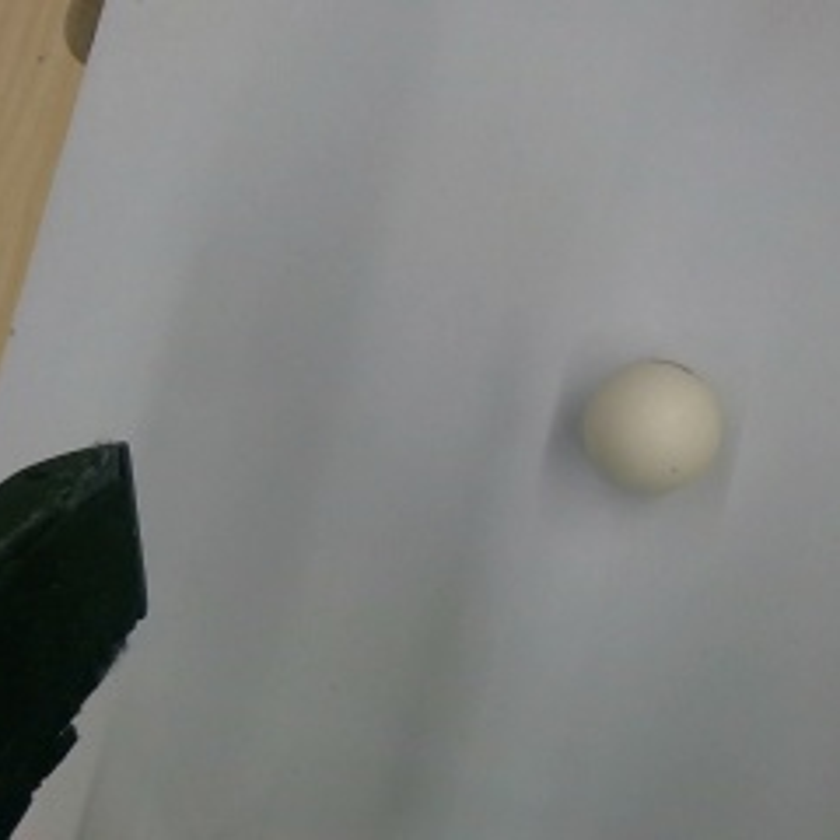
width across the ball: 41 millimetres.
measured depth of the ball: 207 millimetres.
